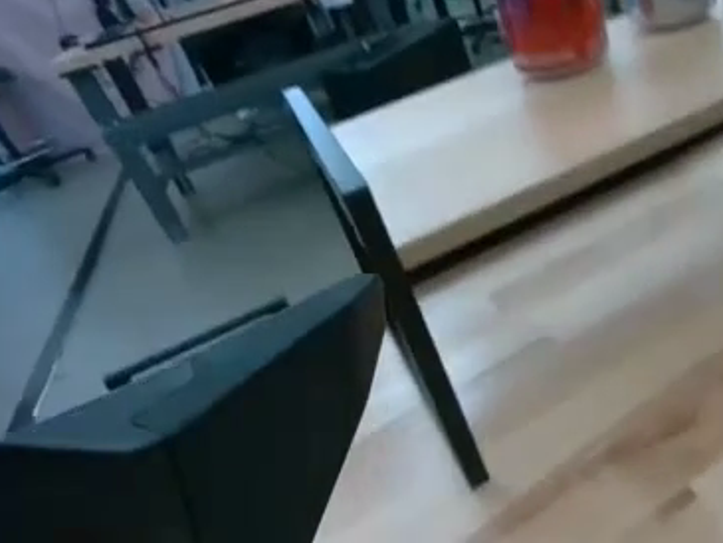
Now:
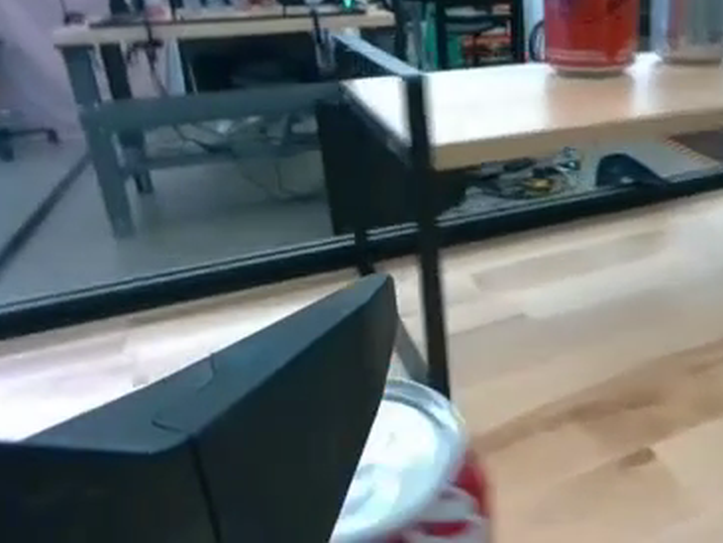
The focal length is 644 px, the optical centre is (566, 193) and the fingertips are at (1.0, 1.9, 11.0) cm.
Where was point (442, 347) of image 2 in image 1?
[456, 408]
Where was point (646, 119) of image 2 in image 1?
[637, 141]
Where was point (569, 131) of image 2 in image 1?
[556, 181]
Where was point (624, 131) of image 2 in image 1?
[616, 159]
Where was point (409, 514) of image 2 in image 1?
out of view
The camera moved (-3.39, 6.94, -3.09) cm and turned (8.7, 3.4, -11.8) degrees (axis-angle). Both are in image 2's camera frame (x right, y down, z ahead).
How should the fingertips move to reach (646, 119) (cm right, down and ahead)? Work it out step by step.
Match in image 1: (637, 141)
Lens distortion: small
With the camera's turn undone = (637, 141) rotated by (-8.7, -3.4, 11.8) degrees = (598, 250)
Shift in y = 250 - 119 = 131 px
Pixels from centre = 250 - 193 = 57 px
Depth = (focal length × move down - pixels from centre × move ahead) / shift = (644 × 6.94 - 57 × (-3.09)) / 131 = (4469.36 - (-176.13)) / 131 = 4645.49 / 131 = 35.5 cm
Right of the camera = (x - centre x) × depth / focal length = (646 - 566) × 35.5 / 644 = 4.4 cm
Down from the camera = (y - centre y) × depth / focal length = (119 - 193) × 35.5 / 644 = -4.1 cm
Offset = (right, down, depth) - fingertips = (4.4, -4.1, 35.5) - (1.0, 1.9, 11.0) = (3.4, -6.0, 24.5) cm
Is that point where the fingertips would close? no
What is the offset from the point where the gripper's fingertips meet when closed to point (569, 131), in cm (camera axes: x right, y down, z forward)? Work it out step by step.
Match in image 1: (556, 181)
Lens distortion: small
With the camera's turn undone = (556, 181) rotated by (-8.7, -3.4, 11.8) degrees = (510, 273)
Shift in y = 273 - 131 = 142 px
Pixels from centre = 273 - 193 = 80 px
Depth = (focal length × move down - pixels from centre × move ahead) / shift = (644 × 6.94 - 80 × (-3.09)) / 142 = (4469.36 - (-247.2)) / 142 = 4716.56 / 142 = 33.2 cm
Right of the camera = (x - centre x) × depth / focal length = (569 - 566) × 33.2 / 644 = 0.2 cm
Down from the camera = (y - centre y) × depth / focal length = (131 - 193) × 33.2 / 644 = -3.2 cm
Offset = (right, down, depth) - fingertips = (0.2, -3.2, 33.2) - (1.0, 1.9, 11.0) = (-0.8, -5.1, 22.2) cm
Is that point where the fingertips would close? no
